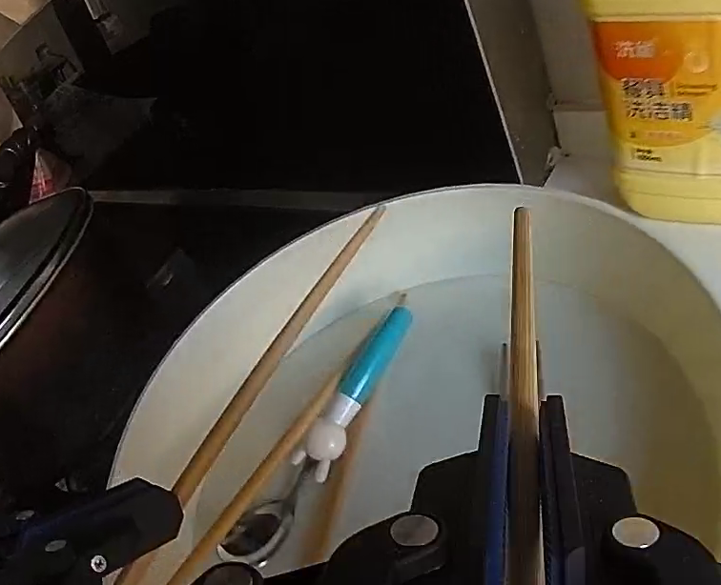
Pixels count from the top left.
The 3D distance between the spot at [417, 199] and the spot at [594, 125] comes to 6.7 inches.
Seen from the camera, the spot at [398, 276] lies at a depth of 13.5 inches.
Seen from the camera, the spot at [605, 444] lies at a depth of 8.9 inches.
